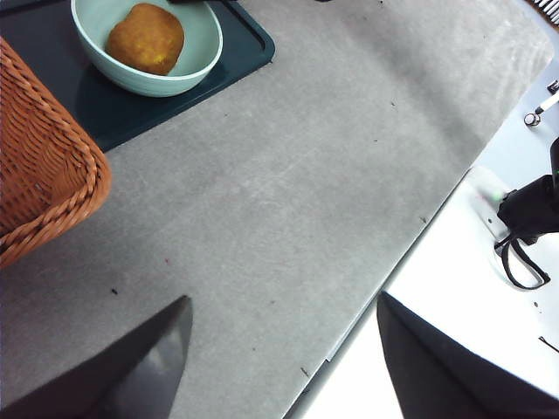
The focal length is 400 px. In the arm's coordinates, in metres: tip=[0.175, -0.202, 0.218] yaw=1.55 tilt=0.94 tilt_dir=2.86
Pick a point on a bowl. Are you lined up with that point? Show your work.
Bowl: at (96, 17)
Going straight down, the gripper lands at: (194, 386)
Gap right in the image ≈ -0.125 m
Gap up in the image ≈ 0.286 m
Image right, in the arm's axes = (cos(yaw), sin(yaw)) = (cos(1.55), sin(1.55)) = (0.021, 1.000)
Image up, in the arm's axes = (-sin(yaw), cos(yaw)) = (-1.000, 0.021)
Move = gap right · image right + gap up · image up = -0.125 · (0.021, 1.000) + 0.286 · (-1.000, 0.021) = (-0.289, -0.119) m
Target = tip + move = (0.175, -0.202) + (-0.289, -0.119) = (-0.114, -0.321) m
Length of the move = √((-0.289)² + (-0.119)²) = 0.313 m
Lined up (within 0.02 m)? 0.313 ≥ 0.02, so no
